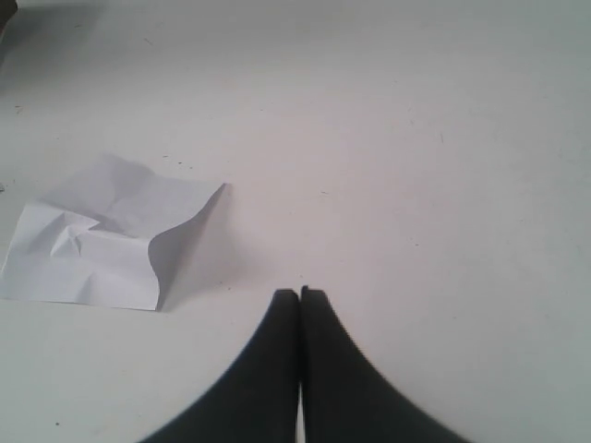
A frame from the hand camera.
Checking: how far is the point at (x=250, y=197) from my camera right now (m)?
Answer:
Roughly 0.335 m.
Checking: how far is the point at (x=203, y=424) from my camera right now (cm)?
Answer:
The point at (x=203, y=424) sits about 6.6 cm away.
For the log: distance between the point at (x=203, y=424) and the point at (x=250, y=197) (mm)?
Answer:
Close to 272 mm.
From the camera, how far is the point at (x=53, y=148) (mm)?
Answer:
Somewhere near 382 mm.
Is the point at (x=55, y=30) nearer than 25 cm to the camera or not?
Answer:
No
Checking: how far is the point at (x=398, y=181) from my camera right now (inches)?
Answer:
About 13.6 in.
